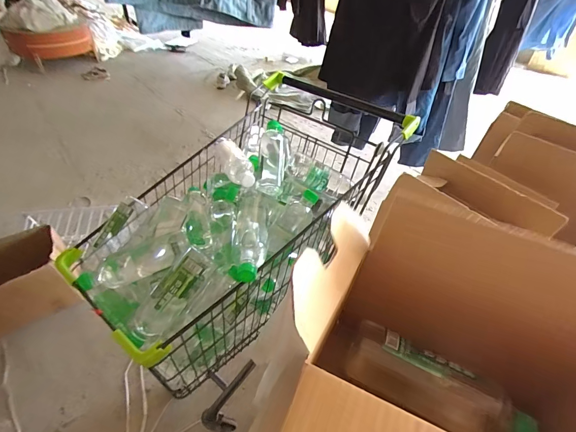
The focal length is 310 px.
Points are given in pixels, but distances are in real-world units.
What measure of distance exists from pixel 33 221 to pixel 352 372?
68.28 inches

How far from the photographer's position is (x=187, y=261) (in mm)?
548

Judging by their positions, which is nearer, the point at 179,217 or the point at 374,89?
the point at 179,217

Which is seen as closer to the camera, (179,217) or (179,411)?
(179,217)

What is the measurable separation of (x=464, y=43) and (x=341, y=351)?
5.026 feet

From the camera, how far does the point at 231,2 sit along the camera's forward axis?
0.771 m

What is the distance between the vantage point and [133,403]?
3.620ft

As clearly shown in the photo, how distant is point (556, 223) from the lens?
0.454 metres

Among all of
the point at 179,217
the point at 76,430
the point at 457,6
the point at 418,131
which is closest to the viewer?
the point at 179,217

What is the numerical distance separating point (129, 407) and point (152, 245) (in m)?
0.839

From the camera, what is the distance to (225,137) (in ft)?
2.705

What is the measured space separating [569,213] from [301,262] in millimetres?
732

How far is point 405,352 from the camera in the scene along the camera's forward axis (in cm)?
31.8

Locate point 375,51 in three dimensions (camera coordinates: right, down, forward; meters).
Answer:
(0.409, -0.769, 1.426)

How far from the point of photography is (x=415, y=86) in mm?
1413

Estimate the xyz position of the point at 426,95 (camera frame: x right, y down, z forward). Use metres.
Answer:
(0.678, -0.589, 1.490)

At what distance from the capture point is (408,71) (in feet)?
4.614

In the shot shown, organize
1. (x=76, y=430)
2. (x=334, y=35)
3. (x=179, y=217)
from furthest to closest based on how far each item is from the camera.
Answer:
(x=334, y=35), (x=76, y=430), (x=179, y=217)

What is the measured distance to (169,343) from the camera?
0.488m

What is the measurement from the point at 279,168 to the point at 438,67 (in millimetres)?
1121

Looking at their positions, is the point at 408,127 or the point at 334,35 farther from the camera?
the point at 334,35

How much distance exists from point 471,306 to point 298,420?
0.227 m

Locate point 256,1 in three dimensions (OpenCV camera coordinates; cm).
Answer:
(-8.4, -57.5, 81.8)
